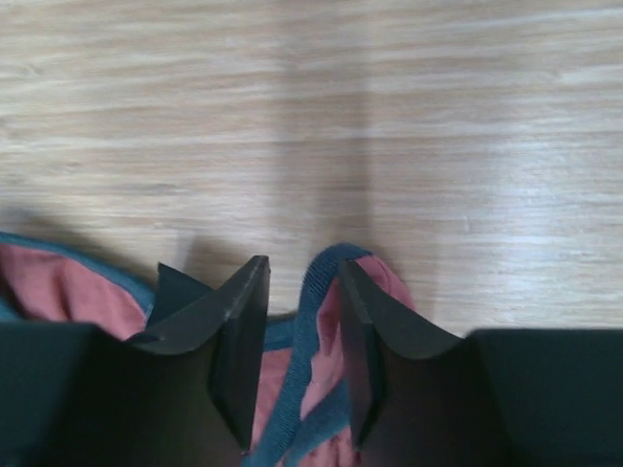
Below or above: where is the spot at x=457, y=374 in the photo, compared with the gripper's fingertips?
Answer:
below
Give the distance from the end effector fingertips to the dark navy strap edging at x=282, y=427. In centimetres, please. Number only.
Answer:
7.3
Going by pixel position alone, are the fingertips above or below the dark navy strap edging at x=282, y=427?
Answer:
above
